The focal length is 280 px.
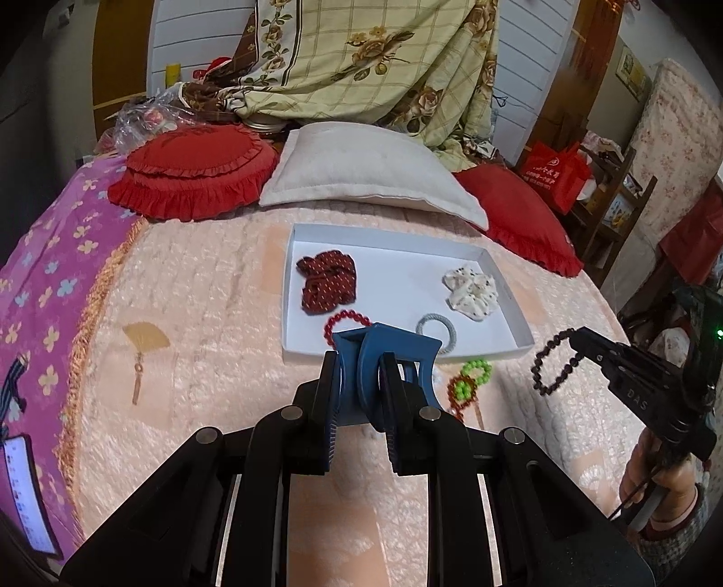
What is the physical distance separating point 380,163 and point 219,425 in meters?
0.456

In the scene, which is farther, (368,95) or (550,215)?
(368,95)

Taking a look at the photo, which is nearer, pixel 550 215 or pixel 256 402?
pixel 256 402

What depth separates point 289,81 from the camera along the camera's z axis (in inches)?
27.54

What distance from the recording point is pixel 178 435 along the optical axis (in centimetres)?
19.9

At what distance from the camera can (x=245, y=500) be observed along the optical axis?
45mm

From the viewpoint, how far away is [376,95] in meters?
0.698

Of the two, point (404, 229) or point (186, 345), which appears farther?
point (404, 229)

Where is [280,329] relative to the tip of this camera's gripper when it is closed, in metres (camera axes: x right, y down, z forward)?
(-0.086, 0.003, 0.171)

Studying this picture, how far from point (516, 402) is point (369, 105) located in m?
0.838

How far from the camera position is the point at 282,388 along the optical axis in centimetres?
26.1

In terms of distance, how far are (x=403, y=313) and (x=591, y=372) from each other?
39.4 cm

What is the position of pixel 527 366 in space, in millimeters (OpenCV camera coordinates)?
(250, 104, 346)

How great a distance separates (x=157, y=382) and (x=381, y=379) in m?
0.254

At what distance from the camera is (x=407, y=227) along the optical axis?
1.634ft

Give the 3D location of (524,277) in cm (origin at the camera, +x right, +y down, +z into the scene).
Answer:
(33.6, -3.7, 49.0)

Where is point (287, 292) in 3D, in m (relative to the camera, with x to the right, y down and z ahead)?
(-0.084, -0.004, 0.327)

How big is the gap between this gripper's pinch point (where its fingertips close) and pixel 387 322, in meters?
0.216

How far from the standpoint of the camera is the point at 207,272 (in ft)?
1.095

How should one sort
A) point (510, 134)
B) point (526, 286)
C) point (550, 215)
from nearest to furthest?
point (526, 286) → point (550, 215) → point (510, 134)

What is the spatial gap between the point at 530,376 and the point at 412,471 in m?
0.363

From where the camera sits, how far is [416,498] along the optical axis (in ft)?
0.694

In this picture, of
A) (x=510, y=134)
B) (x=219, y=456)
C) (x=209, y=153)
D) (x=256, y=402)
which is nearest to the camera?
(x=219, y=456)

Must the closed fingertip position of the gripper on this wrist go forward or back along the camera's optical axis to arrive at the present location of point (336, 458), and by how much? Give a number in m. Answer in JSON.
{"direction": "forward", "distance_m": 0.096}

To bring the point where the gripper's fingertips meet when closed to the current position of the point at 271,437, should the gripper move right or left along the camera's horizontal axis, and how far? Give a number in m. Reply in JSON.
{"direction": "left", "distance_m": 0.023}

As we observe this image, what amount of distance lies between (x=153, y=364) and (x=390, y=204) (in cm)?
46.0

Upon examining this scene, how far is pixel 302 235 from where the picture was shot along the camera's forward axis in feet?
1.322
